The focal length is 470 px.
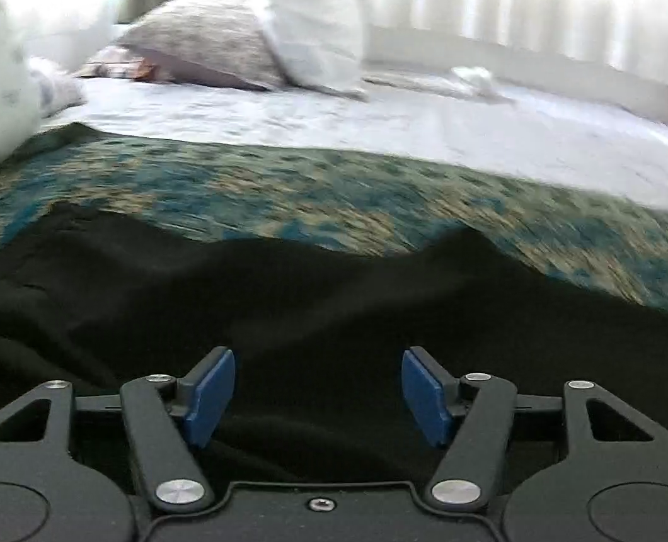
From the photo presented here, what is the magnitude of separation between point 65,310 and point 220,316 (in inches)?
3.74

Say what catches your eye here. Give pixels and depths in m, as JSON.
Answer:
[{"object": "white sheet", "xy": [512, 140], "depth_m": 0.779}]

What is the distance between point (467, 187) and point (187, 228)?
31.9 cm

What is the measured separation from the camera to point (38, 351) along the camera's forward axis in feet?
0.703

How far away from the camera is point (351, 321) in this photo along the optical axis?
0.888 feet

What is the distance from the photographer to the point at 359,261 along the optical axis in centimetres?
32.1

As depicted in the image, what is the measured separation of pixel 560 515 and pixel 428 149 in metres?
0.661

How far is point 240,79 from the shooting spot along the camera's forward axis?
3.222ft

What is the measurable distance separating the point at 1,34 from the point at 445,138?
70.1 cm

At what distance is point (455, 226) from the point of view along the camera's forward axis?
437mm

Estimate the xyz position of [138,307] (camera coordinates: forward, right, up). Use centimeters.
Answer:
(25.1, -11.1, -2.2)

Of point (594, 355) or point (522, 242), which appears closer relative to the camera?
point (594, 355)

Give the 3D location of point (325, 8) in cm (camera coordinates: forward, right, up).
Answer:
(96.0, -1.7, 59.9)

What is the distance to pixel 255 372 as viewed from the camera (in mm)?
237

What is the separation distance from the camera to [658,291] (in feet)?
1.186

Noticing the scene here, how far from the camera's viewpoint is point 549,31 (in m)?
1.403

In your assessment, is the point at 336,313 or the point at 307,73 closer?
the point at 336,313

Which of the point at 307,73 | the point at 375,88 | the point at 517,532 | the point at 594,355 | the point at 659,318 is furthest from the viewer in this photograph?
the point at 375,88
